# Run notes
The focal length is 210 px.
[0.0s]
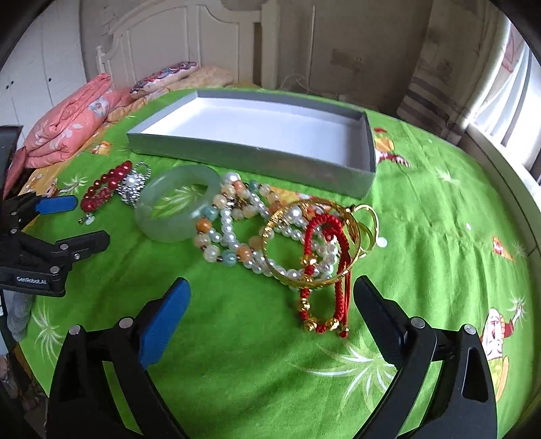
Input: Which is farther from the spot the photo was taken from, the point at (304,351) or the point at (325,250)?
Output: point at (325,250)
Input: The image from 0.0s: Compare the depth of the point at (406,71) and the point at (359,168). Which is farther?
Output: point at (406,71)
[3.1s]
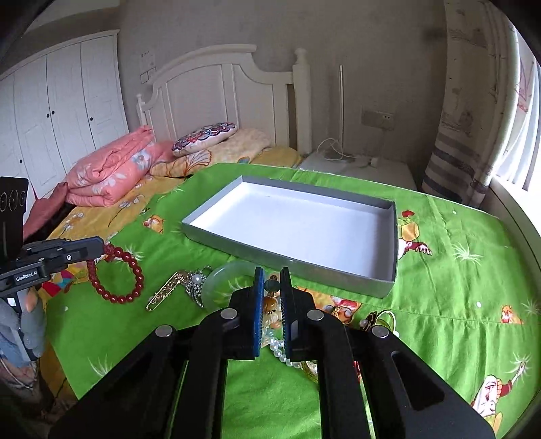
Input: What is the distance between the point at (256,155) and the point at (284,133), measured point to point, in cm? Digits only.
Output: 22.8
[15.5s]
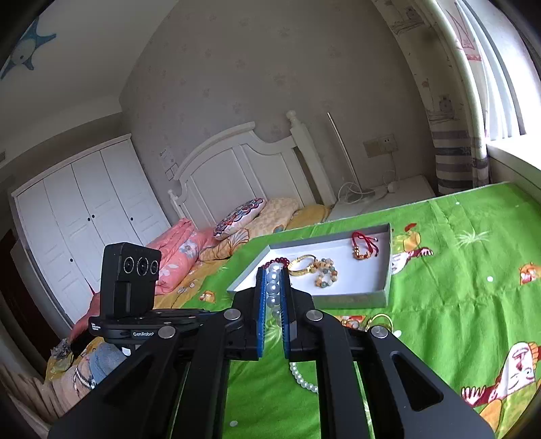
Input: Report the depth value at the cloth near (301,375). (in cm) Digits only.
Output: 18.8
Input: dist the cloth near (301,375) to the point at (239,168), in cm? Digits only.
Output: 134.4
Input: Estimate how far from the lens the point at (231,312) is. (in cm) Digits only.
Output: 7.6
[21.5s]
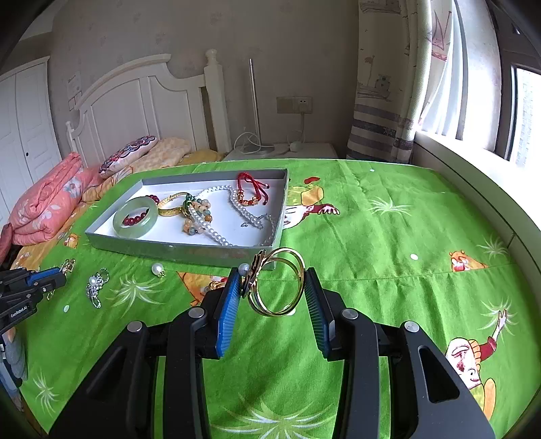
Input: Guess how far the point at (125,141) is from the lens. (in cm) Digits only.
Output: 106.2
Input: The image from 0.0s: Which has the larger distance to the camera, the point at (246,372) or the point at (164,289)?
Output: point at (164,289)
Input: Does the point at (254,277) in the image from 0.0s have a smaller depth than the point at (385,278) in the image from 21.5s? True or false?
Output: true
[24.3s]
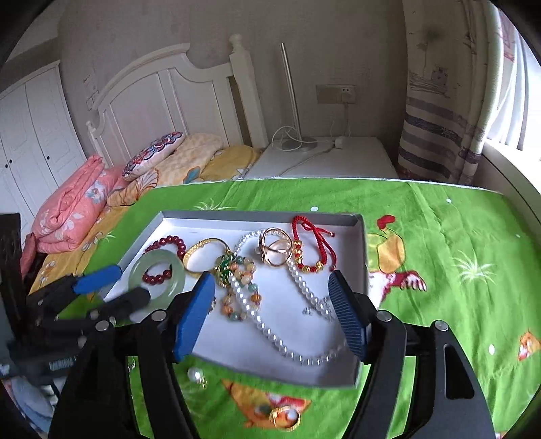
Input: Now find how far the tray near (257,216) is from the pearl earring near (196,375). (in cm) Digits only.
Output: 18.6
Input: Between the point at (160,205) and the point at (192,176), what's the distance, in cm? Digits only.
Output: 46.0
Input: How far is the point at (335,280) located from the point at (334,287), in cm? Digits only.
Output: 0.4
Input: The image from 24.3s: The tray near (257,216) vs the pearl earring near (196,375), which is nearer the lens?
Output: pearl earring
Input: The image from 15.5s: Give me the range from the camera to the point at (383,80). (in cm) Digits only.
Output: 73.5
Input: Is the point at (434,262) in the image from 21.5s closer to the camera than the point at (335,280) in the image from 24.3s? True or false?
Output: false
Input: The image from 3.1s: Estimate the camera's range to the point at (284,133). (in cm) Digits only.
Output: 107.4
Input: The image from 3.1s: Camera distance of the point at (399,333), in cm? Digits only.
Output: 16.0
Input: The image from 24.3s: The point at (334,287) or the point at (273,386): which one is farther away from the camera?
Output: point at (273,386)
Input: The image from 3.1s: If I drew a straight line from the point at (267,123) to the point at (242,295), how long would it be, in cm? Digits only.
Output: 115.1
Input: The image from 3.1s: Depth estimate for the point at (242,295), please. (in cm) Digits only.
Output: 9.5
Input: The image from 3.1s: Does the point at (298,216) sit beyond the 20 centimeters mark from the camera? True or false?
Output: true
